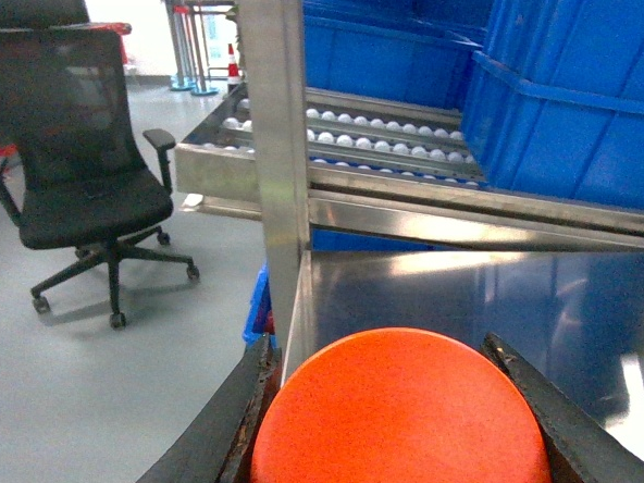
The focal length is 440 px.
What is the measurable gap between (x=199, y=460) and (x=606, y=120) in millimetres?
723

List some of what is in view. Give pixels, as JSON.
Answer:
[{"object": "black office chair", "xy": [87, 189]}, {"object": "steel table", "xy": [472, 309]}]

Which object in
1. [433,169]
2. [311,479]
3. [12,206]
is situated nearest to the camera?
[311,479]

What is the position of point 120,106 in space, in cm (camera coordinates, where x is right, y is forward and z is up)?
(-78.9, 175.5, 53.2)

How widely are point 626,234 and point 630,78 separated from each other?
22.5cm

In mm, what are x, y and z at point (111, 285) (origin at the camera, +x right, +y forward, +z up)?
(-808, 1707, -170)

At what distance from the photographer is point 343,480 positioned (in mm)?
61

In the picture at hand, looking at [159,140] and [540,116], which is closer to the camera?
[540,116]

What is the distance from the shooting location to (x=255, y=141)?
55.4cm

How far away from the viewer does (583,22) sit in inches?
21.88

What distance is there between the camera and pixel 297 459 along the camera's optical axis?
0.211 feet

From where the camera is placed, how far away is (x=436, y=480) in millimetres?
60

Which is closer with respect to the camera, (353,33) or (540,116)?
(540,116)

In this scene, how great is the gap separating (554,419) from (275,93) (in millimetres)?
501

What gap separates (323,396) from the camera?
0.224 ft

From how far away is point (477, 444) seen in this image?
2.52 inches

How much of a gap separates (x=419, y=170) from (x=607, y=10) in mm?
360

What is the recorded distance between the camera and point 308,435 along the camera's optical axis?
0.216 feet
